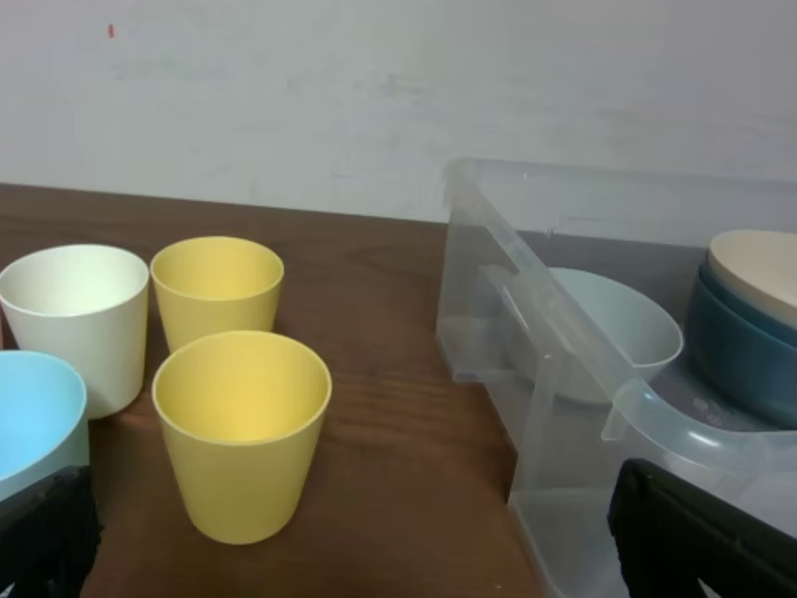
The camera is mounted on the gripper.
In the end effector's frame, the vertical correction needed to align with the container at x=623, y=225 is 5 centimeters down.
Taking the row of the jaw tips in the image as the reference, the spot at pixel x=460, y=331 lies above it.
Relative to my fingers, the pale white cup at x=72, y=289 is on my left.
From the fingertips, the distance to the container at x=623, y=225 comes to 38 centimeters.
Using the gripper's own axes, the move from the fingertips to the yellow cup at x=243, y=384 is 5 centimeters to the left, 9 centimeters down and 16 centimeters forward.
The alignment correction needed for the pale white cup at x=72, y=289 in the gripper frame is 16 centimeters to the left and 7 centimeters down.
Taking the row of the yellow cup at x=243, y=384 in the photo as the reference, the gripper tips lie below it.
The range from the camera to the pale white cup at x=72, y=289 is 32 centimeters.
